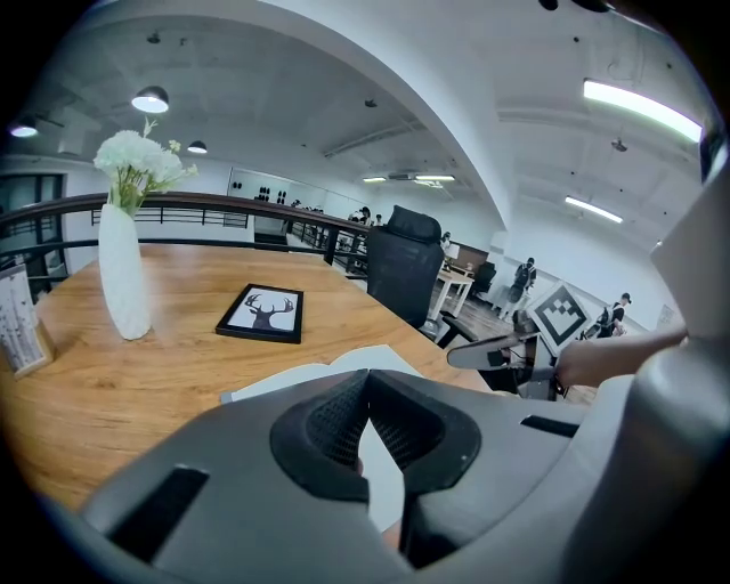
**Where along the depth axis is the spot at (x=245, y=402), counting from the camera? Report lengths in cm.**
6.2 centimeters

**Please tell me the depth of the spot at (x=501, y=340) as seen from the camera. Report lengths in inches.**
7.9 inches

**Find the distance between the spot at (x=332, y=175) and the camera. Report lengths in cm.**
569.6 centimeters

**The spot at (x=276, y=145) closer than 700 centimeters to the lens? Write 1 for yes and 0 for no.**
1

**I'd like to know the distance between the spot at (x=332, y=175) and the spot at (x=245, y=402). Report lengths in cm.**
718.8 centimeters

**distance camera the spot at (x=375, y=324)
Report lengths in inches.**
17.6 inches

